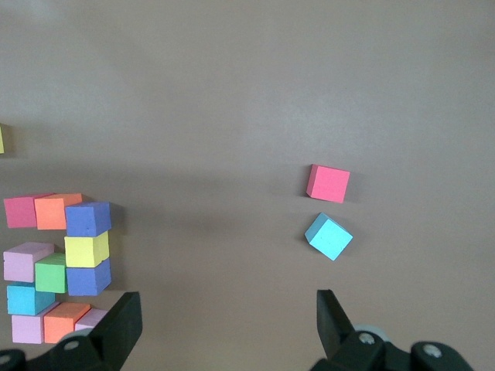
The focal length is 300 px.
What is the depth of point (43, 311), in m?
0.63
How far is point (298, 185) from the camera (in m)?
0.60
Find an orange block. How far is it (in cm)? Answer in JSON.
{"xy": [60, 320], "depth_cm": 61.1}
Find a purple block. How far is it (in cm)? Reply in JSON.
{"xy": [28, 328], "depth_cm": 61.5}
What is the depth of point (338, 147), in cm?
59.0
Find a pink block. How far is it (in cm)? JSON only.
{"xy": [327, 185], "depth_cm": 54.2}
